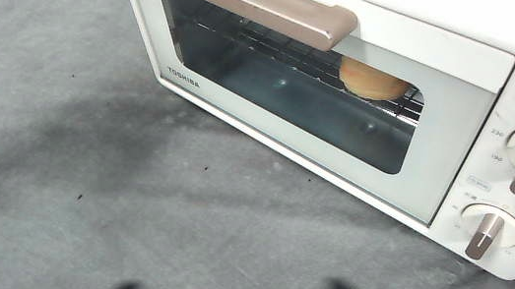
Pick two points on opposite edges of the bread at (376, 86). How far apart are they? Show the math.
Real size ~ 4.6 cm
Edges: (339, 70), (399, 96)
Size in pixels = sqrt((399 - 339)**2 + (96 - 70)**2) = 65 px
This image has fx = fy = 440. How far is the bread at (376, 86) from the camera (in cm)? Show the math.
Distance from the camera = focal length * real size / size in pixels = 440 * 4.6 / 65 = 31.1 cm
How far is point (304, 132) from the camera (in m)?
0.358
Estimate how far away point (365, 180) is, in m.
0.346
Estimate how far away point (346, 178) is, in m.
0.365
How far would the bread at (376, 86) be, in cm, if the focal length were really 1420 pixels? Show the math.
Distance from the camera = focal length * real size / size in pixels = 1420 * 4.6 / 65 = 100.5 cm
